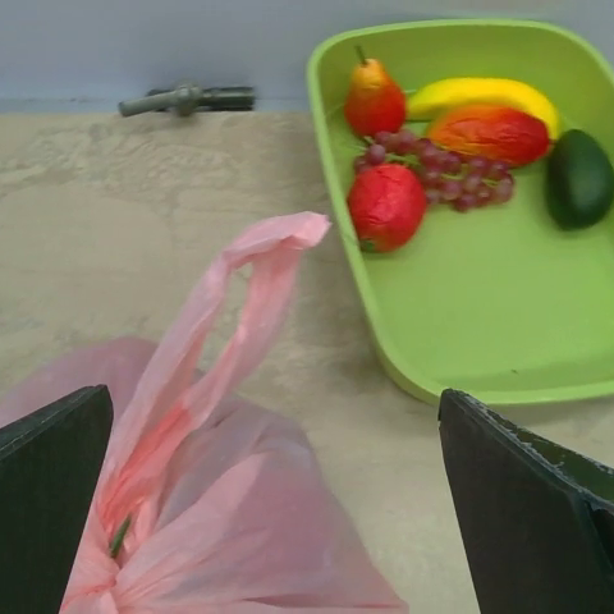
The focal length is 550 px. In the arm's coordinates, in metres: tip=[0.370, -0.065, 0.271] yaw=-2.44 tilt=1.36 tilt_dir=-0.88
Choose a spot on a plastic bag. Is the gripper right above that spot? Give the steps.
Plastic bag: at (219, 518)
Where the gripper would land: (269, 495)
Gap right in the image ≈ -0.022 m
Gap up in the image ≈ -0.011 m
Image right, in the arm's axes = (cos(yaw), sin(yaw)) = (cos(-2.44), sin(-2.44)) = (-0.764, -0.645)
Image up, in the arm's axes = (-sin(yaw), cos(yaw)) = (0.645, -0.764)
Move = gap right × image right + gap up × image up = -0.022 × (-0.764, -0.645) + (-0.011) × (0.645, -0.764) = (0.010, 0.023) m
Target = tip + move = (0.370, -0.065) + (0.010, 0.023) = (0.380, -0.042) m
Length of the move = √(0.010² + 0.023²) = 0.025 m
Lined up (within 0.02 m)? 0.025 ≥ 0.02, so no
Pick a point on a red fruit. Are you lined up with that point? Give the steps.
Red fruit: at (385, 201)
Where the gripper would land: (269, 495)
Gap right in the image ≈ 0.083 m
Gap up in the image ≈ 0.233 m
Image right, in the arm's axes = (cos(yaw), sin(yaw)) = (cos(-2.44), sin(-2.44)) = (-0.764, -0.645)
Image up, in the arm's axes = (-sin(yaw), cos(yaw)) = (0.645, -0.764)
Move = gap right × image right + gap up × image up = 0.083 × (-0.764, -0.645) + 0.233 × (0.645, -0.764) = (0.087, -0.232) m
Target = tip + move = (0.370, -0.065) + (0.087, -0.232) = (0.457, -0.297) m
Length of the move = √(0.087² + (-0.232)²) = 0.248 m
Lined up (within 0.02 m)? 0.248 ≥ 0.02, so no
